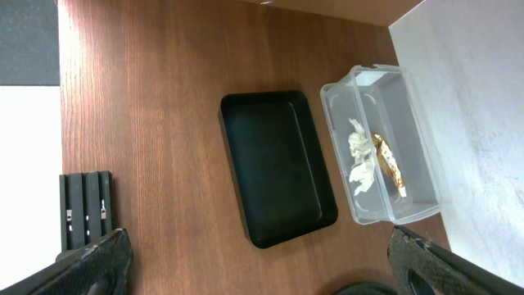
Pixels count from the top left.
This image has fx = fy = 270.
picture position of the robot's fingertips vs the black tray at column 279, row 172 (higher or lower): Lower.
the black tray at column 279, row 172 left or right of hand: Right.
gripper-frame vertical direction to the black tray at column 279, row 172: Down.
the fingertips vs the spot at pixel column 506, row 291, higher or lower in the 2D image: Higher.
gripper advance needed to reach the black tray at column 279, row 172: 37.1cm.
